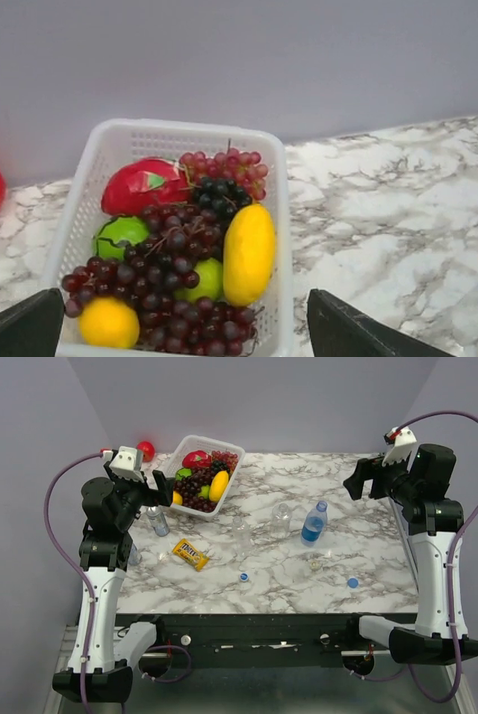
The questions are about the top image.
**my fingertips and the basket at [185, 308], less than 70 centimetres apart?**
yep

